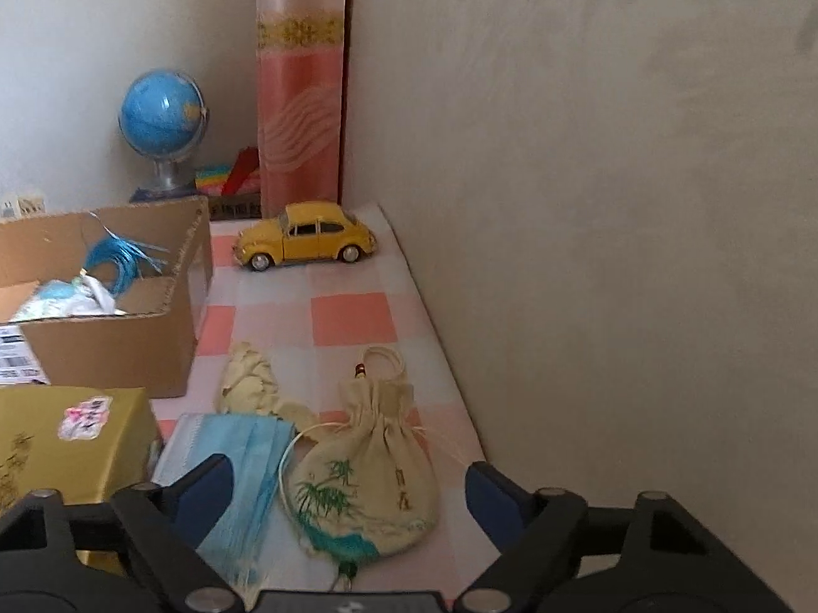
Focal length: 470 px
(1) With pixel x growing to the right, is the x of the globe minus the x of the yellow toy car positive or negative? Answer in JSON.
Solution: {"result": "negative"}
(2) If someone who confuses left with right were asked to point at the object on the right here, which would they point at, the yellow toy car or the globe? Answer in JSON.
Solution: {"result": "the globe"}
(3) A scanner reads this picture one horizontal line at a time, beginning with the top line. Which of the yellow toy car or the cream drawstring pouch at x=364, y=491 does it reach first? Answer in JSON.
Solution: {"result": "the yellow toy car"}
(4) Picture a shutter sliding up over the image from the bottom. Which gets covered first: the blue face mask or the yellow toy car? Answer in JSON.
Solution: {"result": "the blue face mask"}
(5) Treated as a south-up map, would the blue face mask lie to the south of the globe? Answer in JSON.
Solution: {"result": "no"}
